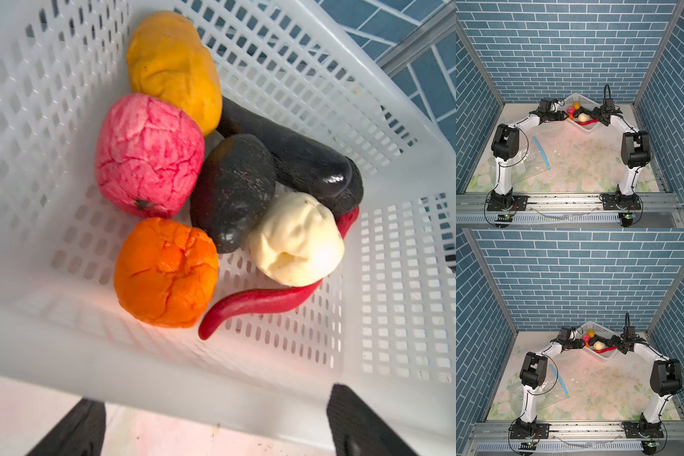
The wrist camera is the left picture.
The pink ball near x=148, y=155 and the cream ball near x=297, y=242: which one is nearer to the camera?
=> the pink ball
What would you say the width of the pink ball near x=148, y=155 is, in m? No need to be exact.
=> 0.06m
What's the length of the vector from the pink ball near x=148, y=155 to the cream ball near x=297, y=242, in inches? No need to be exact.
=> 4in
